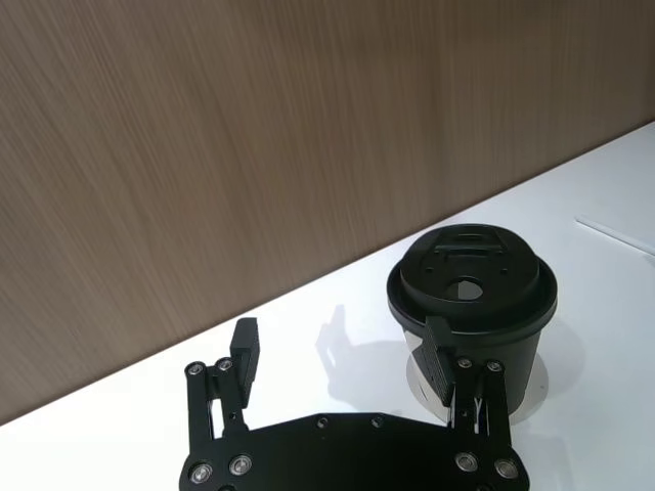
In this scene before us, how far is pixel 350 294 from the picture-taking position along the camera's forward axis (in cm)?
39.4

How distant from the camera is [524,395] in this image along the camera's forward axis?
0.26m

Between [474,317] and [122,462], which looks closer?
[474,317]

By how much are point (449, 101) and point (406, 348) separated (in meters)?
0.26

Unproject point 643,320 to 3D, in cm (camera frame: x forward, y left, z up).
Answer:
(29.4, -23.4, -5.4)

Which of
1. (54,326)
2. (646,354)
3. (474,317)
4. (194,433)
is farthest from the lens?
(54,326)

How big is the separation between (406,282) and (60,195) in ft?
0.85

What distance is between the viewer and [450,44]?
0.40m

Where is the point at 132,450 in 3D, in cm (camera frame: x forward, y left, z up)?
(29.6, 14.4, -15.1)

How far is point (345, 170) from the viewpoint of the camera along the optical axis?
0.40 m

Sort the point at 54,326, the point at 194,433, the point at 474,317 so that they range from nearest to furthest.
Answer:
the point at 194,433, the point at 474,317, the point at 54,326

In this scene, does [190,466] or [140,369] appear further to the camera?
[140,369]

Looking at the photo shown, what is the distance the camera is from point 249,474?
0.342 feet

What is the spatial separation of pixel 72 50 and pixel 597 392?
406mm

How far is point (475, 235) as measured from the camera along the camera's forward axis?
9.26 inches

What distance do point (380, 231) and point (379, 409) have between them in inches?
8.38

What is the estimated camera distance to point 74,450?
1.009ft

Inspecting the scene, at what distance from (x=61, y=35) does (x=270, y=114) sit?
0.15 meters

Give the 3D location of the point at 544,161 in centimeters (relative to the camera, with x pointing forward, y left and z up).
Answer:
(52.8, -28.8, 11.4)

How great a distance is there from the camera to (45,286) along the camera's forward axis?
0.32m

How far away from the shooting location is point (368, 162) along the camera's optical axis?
1.333 feet

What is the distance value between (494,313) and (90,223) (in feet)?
0.97
